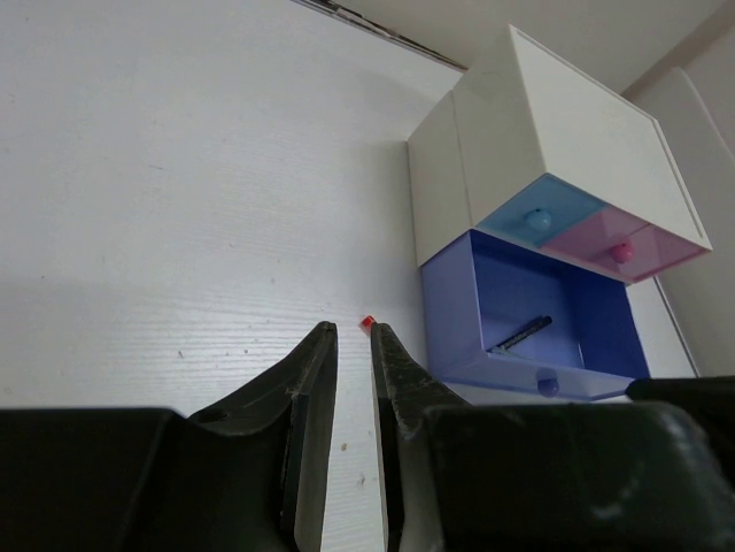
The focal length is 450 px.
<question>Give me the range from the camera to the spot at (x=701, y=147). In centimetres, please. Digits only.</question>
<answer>70.9</answer>
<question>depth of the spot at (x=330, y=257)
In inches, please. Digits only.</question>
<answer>15.3</answer>
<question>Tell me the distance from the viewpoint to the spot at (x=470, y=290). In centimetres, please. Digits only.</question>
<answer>36.0</answer>
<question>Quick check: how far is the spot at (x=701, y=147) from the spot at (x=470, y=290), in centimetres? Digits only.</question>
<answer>60.9</answer>
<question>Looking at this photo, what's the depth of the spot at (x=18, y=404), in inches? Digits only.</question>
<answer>9.5</answer>
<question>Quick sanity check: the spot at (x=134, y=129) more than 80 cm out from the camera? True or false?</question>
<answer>false</answer>
